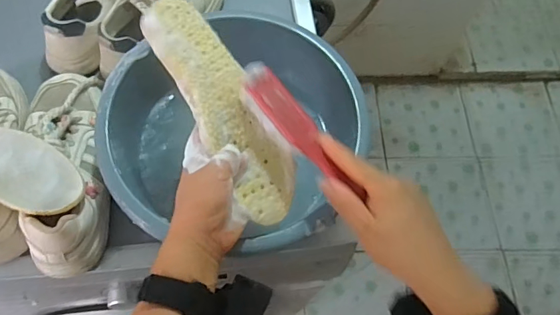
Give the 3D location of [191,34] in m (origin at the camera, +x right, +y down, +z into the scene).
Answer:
(-0.088, -0.120, 0.435)

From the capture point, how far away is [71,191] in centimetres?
48.1

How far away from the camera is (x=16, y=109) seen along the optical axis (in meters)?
0.554

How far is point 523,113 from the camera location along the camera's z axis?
1.701 meters

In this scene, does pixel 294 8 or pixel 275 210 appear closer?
pixel 275 210

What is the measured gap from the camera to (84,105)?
0.566 metres

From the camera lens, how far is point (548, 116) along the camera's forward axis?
1706 millimetres

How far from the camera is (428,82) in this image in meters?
1.734

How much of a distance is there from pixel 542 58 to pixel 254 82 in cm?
173.3

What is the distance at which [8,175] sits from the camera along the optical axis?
0.480m

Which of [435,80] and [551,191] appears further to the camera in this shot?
[435,80]

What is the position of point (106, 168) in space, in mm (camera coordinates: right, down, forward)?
(-181, 11, 464)

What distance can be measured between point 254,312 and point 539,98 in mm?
1674

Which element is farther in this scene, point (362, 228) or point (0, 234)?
point (0, 234)

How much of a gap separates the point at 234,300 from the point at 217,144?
140 mm

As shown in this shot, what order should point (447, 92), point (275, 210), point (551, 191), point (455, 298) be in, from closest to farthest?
point (455, 298) → point (275, 210) → point (551, 191) → point (447, 92)

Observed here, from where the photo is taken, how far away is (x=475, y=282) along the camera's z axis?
1.240ft

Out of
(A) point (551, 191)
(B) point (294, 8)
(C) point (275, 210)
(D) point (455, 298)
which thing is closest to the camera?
(D) point (455, 298)

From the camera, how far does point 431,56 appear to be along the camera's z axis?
1.716 metres

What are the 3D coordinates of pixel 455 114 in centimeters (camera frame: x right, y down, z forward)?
(61.6, -15.8, 169.4)

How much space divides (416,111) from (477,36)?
0.435 metres

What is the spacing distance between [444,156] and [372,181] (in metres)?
1.303

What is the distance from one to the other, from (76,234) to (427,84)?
151.4cm
